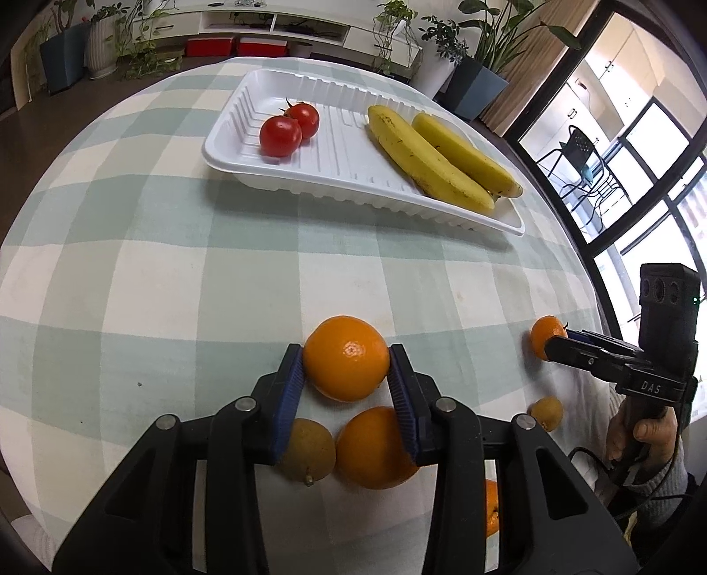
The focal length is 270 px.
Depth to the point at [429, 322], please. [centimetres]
17.0cm
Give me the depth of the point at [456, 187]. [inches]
8.5in
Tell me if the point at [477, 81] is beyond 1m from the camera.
yes
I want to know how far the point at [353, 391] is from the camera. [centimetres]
10.9cm
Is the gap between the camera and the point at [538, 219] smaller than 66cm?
yes
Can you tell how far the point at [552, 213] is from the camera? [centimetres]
38.3cm
